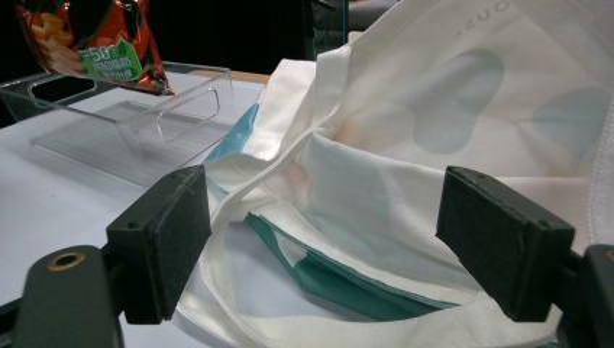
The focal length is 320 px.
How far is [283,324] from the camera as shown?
177mm

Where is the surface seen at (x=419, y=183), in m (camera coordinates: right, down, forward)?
(0.062, 0.005, 0.172)

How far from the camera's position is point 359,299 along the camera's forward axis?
194 mm

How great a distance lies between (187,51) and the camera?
1.41m

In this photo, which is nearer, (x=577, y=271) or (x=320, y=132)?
(x=577, y=271)

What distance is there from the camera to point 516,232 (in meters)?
0.07

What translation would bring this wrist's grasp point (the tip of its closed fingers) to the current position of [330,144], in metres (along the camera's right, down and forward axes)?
(0.007, -0.025, 0.087)

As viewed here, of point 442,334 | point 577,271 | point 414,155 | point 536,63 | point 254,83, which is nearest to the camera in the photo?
point 577,271

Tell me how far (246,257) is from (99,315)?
19.3cm

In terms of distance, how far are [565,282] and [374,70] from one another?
207mm

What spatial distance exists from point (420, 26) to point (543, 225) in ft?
0.66

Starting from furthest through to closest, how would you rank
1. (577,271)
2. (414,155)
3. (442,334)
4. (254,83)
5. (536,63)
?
(254,83) > (414,155) > (536,63) > (442,334) > (577,271)

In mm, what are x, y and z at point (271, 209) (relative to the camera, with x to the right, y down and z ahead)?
(-26, 27, 238)

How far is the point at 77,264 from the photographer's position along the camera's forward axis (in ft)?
0.20

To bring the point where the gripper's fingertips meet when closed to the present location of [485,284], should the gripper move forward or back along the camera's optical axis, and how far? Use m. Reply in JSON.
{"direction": "back", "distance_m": 0.029}

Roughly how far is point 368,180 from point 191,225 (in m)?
0.12

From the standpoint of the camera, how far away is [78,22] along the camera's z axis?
0.30 metres

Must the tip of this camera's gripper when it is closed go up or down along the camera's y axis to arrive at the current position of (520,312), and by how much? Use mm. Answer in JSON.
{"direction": "down", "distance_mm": 26}

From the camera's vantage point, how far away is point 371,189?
0.607 ft

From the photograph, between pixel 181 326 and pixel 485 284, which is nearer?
pixel 485 284

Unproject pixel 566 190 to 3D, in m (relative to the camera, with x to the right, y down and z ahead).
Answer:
(0.140, 0.009, 0.167)

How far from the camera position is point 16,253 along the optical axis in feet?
0.86

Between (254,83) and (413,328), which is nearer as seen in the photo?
(413,328)

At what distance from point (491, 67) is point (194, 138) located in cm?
33.2

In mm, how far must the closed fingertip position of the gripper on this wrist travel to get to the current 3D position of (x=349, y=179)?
84

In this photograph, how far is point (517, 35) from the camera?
21.5 centimetres

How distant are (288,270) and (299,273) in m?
0.01
